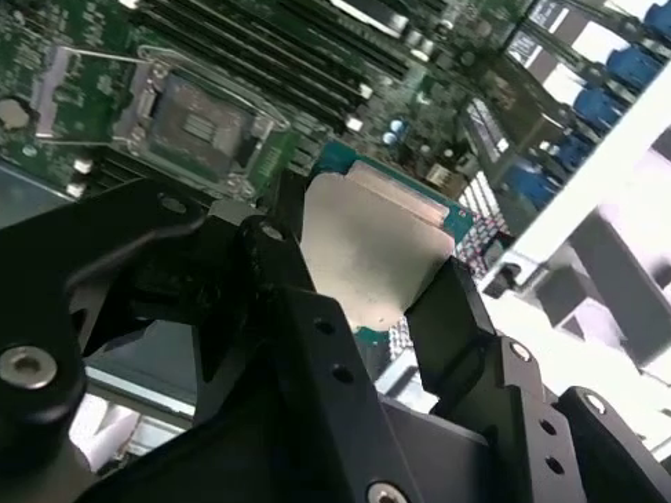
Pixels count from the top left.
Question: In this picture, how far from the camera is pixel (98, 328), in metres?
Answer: Pixel (98, 328) sits about 0.096 metres away.

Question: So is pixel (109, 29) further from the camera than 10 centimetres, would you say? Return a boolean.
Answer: true

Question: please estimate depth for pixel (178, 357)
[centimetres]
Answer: 32.2 centimetres from the camera.

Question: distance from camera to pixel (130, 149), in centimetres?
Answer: Pixel (130, 149) sits about 36.8 centimetres away.

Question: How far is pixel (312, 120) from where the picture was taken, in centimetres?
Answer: It's 36.1 centimetres away.

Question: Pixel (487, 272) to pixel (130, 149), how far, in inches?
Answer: Best guess: 10.0 inches.

